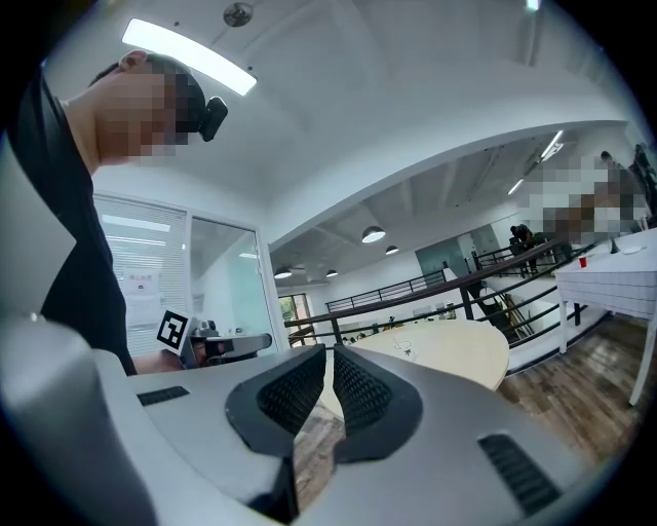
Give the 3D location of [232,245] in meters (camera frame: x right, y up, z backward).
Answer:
(-1.183, 0.248, -1.716)

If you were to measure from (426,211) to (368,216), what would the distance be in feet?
9.526

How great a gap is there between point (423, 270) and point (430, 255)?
2.458ft

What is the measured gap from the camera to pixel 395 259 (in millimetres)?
6608

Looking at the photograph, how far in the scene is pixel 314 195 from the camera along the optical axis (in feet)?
6.067

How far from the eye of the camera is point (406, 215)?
5790 millimetres

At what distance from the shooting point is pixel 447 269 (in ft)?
16.967

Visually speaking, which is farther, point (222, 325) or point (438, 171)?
point (438, 171)

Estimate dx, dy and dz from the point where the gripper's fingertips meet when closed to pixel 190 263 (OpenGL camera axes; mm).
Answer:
(-1317, 69, -1086)

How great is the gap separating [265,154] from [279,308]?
237.7 cm

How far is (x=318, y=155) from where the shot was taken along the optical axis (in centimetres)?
190.2

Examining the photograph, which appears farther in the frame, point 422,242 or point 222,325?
point 422,242

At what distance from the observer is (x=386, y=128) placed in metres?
1.429

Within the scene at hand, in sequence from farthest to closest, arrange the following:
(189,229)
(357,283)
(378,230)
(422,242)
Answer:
(357,283)
(422,242)
(378,230)
(189,229)

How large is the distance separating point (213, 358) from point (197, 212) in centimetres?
186.2

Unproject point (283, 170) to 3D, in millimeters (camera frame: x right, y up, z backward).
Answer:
(-731, 1542, -2230)

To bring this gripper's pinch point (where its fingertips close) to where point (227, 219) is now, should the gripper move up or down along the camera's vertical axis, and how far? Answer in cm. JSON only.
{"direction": "up", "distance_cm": 61.6}

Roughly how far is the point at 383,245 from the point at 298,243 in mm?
3711

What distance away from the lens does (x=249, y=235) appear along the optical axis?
1.969 m

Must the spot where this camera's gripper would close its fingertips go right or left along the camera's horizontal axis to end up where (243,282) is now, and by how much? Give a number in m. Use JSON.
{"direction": "left", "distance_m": 1.015}

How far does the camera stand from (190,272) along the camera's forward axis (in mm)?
1167

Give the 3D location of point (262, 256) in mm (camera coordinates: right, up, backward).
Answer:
(-900, 119, -1993)

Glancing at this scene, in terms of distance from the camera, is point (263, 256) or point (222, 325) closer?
point (222, 325)

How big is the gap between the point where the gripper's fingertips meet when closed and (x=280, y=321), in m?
1.989

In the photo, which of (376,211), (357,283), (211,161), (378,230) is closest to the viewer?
(211,161)

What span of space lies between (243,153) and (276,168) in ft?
1.943

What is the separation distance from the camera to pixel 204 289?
4.237ft
